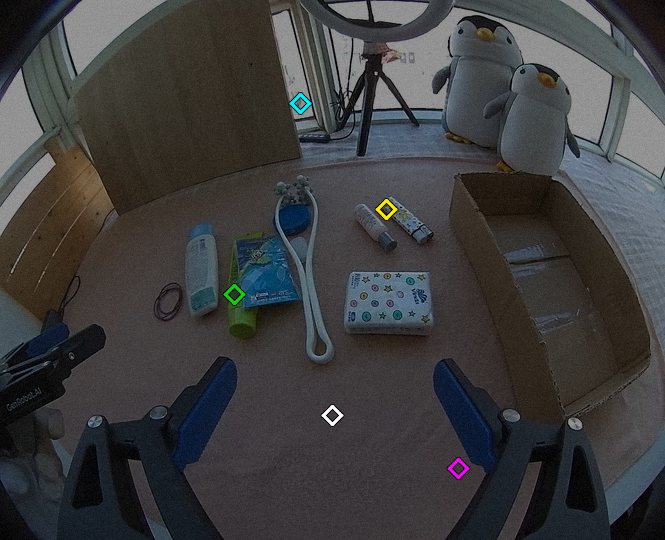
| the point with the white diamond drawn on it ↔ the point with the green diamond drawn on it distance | 156 mm |
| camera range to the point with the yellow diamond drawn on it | 303 mm |
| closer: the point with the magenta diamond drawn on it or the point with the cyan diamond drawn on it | The point with the magenta diamond drawn on it |
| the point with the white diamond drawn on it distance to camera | 193 mm |
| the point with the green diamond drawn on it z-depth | 256 mm |
